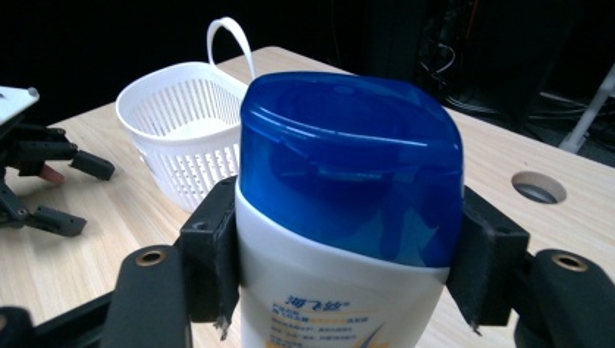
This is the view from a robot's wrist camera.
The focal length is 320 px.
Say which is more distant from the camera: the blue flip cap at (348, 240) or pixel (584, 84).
Pixel (584, 84)
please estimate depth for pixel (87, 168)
13.9 inches
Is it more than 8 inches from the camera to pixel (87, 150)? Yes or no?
Yes
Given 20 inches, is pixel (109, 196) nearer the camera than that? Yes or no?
Yes
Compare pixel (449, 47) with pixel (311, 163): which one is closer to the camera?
Pixel (311, 163)
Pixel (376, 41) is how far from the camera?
53.3 inches
